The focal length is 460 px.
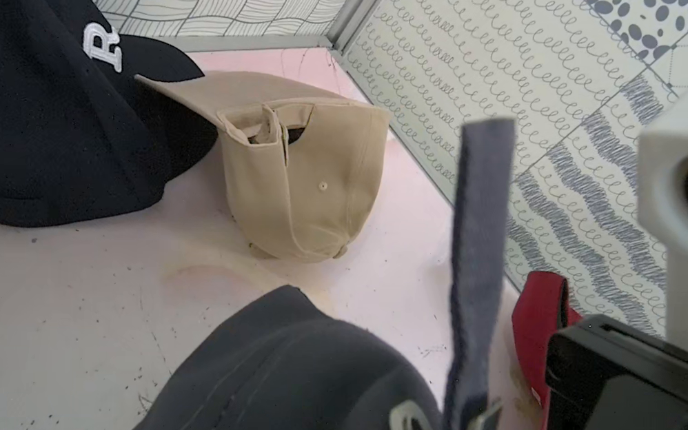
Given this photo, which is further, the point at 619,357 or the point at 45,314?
the point at 45,314

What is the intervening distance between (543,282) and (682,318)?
13.20 inches

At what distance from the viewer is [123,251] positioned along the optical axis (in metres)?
0.327

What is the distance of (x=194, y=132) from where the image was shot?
0.401 meters

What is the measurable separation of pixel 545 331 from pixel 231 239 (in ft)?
0.981

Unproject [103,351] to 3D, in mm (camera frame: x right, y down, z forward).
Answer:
(-146, 77, 285)

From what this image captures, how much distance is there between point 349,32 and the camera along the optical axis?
742 millimetres

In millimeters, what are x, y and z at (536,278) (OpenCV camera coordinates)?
(195, 60, 469)

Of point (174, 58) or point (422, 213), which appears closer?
point (174, 58)

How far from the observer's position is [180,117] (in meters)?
0.388

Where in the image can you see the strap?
(479, 229)

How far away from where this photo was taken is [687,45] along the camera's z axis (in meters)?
0.503

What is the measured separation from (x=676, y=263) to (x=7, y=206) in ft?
1.078

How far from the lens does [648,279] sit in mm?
591

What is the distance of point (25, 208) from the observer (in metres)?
0.285

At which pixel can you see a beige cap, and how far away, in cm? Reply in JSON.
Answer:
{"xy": [303, 179], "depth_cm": 43.9}

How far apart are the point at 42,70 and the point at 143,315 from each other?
15.4 cm

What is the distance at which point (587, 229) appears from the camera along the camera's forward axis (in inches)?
24.37

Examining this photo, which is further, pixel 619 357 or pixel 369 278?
pixel 369 278
